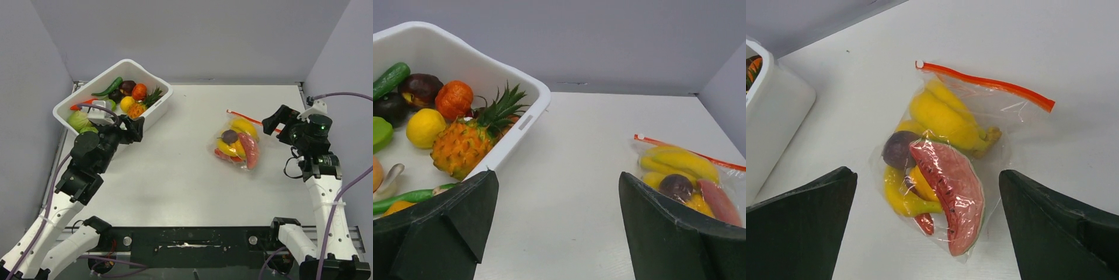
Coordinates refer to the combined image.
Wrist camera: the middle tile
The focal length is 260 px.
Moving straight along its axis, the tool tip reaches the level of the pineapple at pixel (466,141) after 0.18 m.
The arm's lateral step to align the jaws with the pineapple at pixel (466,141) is 0.15 m left.
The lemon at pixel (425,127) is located 0.39 m from the end effector's fingertips.
